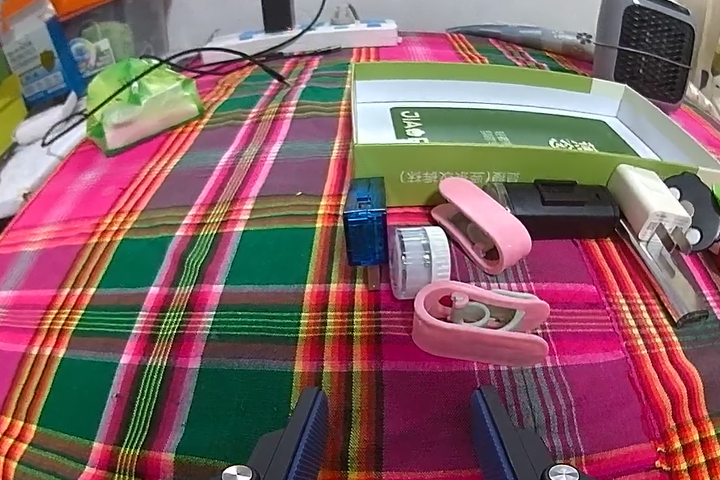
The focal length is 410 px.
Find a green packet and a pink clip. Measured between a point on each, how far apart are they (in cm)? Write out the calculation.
Green packet: pixel (156, 103), depth ≈ 24.8 cm
Pink clip: pixel (477, 222), depth ≈ 16.0 cm
Difference in the image plane ≈ 24.9 cm
Depth difference = 24.8 - 16.0 = 8.8 cm
Straight-line distance = √(difference in the image plane² + depth difference²) = √(24.9² + 8.8²) = 26.4 cm
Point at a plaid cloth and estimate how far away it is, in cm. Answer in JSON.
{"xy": [152, 316], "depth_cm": 15.0}
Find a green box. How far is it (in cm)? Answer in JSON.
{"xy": [426, 124], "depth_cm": 26.3}
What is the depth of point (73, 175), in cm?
24.0
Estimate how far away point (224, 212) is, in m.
0.20
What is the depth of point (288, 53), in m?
0.43
